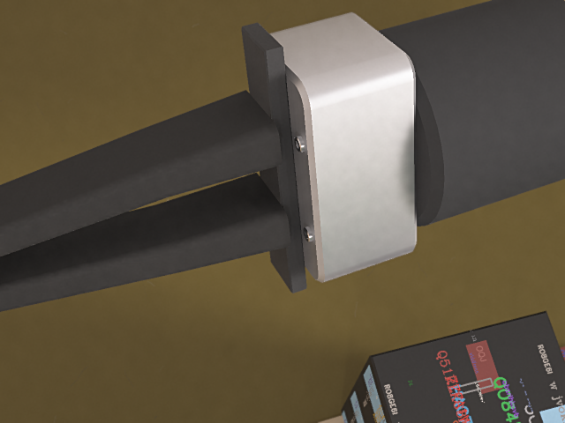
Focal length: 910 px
(1) How far does the camera sit from pixel (274, 100)? In centimetres, please.
Solution: 26.9
(2) Does pixel (517, 175) or pixel (152, 382) sit farther from the camera?
Solution: pixel (152, 382)
(3) Which sits closer to the camera, pixel (517, 352) or pixel (90, 2), in this frame?
Solution: pixel (517, 352)
(4) How far is pixel (518, 409) from me, looking through this camera? In centimetres, please.
Solution: 31.2
(5) Give me the range from the camera to pixel (455, 184). In centimetres, please.
Solution: 28.2
(6) Give the 3D distance separating pixel (455, 184) and pixel (517, 175). In centimetres, please.
Solution: 2.4
(7) Kindly provide the distance between pixel (274, 100) and pixel (90, 2). In centimetres, please.
Solution: 29.0
